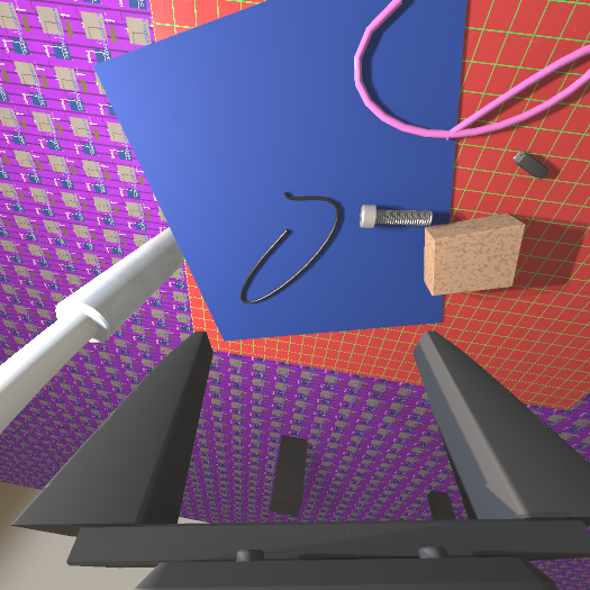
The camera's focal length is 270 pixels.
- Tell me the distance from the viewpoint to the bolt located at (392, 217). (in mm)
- 295 mm or so.
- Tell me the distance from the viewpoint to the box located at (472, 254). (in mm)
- 288 mm or so.
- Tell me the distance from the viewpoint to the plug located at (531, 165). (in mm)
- 263 mm or so.
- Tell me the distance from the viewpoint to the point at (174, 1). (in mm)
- 235 mm or so.
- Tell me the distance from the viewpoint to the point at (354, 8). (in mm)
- 222 mm or so.
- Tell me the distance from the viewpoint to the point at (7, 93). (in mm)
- 1050 mm or so.
